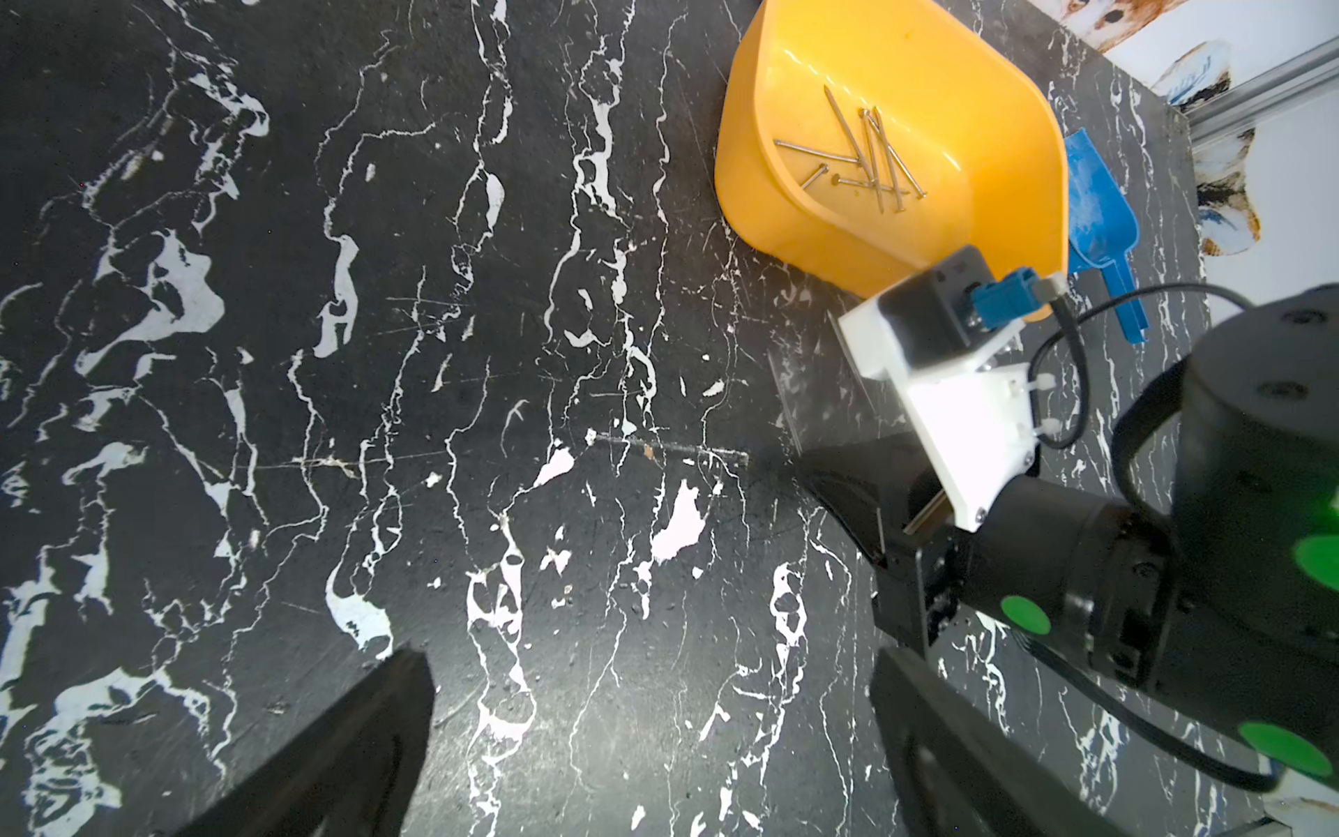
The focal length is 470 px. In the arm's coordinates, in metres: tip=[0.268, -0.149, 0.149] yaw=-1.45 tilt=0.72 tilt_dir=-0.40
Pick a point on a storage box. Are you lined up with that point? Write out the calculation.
Storage box: at (789, 224)
Where the gripper would land, going straight down: (538, 563)
Error right in the picture ≈ 0.116 m
Error up in the picture ≈ 0.159 m
Picture right, in the arm's axes = (cos(yaw), sin(yaw)) = (cos(-1.45), sin(-1.45)) = (0.121, -0.993)
Picture up, in the arm's axes = (-sin(yaw), cos(yaw)) = (0.993, 0.121)
Move = error right * picture right + error up * picture up = 0.116 * (0.121, -0.993) + 0.159 * (0.993, 0.121) = (0.172, -0.096) m
New position = tip + move = (0.268, -0.149) + (0.172, -0.096) = (0.440, -0.245) m
Distance to move = sqrt(0.172^2 + (-0.096)^2) = 0.197 m
Lined up (within 0.02 m)? 0.197 >= 0.02, so no
